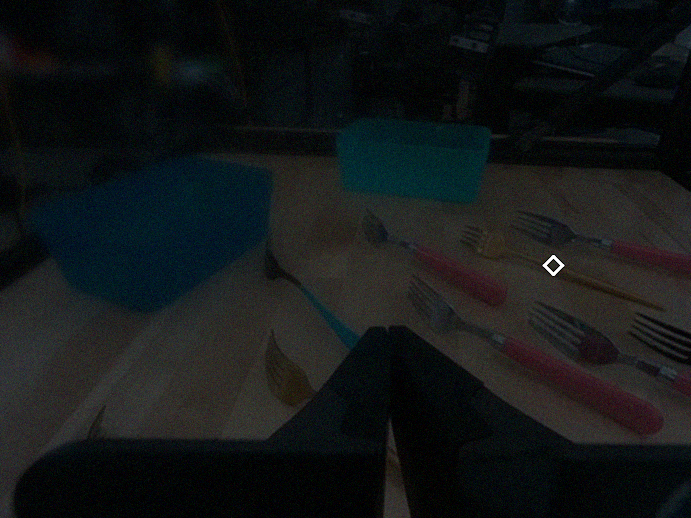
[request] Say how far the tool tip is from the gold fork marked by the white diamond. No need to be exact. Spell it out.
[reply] three hundred sixty-eight millimetres
